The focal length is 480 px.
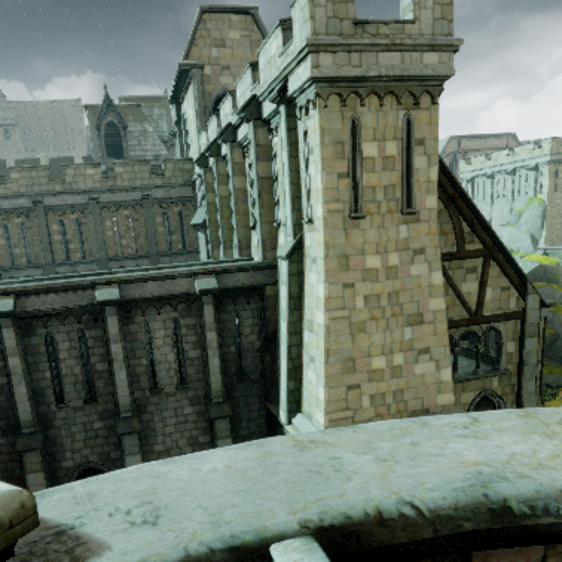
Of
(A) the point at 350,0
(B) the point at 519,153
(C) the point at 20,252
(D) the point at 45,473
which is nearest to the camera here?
(A) the point at 350,0

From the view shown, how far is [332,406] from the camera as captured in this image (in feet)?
44.0

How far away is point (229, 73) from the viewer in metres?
29.2

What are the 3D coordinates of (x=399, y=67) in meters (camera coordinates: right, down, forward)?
(2.94, -5.30, 13.42)

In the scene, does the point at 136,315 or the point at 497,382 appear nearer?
the point at 136,315

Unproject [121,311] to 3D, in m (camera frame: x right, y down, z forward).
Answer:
(-5.47, 1.08, 15.84)

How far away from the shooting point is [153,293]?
1591 cm

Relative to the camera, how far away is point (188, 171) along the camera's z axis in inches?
1232

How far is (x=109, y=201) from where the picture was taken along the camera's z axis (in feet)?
98.0

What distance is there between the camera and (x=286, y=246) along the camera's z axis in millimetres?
14978

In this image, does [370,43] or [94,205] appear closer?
[370,43]

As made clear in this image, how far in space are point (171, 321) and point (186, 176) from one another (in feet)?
55.9

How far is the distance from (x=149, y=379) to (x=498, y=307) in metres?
12.9

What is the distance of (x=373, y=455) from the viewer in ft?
7.15

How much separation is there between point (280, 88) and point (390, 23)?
3082mm

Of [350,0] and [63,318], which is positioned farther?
[63,318]

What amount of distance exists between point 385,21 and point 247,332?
9.96 meters

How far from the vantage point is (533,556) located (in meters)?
2.02

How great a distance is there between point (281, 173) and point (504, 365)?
10973 millimetres

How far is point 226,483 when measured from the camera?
1.97 m

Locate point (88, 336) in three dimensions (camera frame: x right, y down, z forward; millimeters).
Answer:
(-6547, 1916, 15540)

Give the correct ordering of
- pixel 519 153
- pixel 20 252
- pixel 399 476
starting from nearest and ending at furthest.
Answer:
pixel 399 476 < pixel 20 252 < pixel 519 153

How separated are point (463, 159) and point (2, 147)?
222 feet
